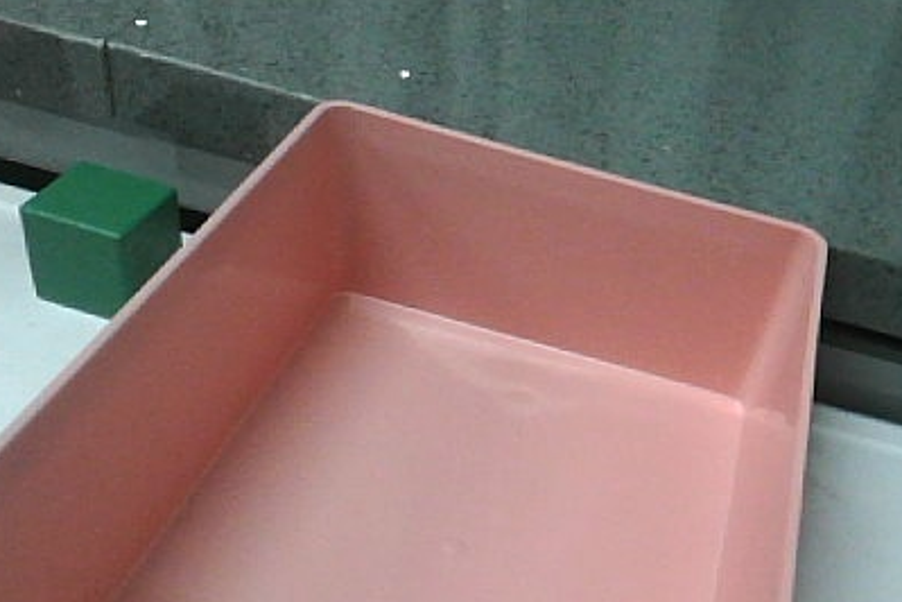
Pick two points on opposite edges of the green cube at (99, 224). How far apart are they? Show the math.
Real span ≈ 6.5 cm
Opposite edges: (77, 306), (115, 171)
Span in the image = √((115 - 77)² + (306 - 171)²) = 140 px
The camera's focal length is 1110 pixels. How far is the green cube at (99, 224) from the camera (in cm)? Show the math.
Distance = focal length × real span / span in the image = 1110 × 6.5 / 140 = 51.5 cm
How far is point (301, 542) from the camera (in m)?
0.44
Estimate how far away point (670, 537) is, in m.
0.48
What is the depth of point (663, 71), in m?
0.62
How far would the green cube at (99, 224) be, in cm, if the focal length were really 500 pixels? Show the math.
Distance = focal length × real span / span in the image = 500 × 6.5 / 140 = 23.2 cm
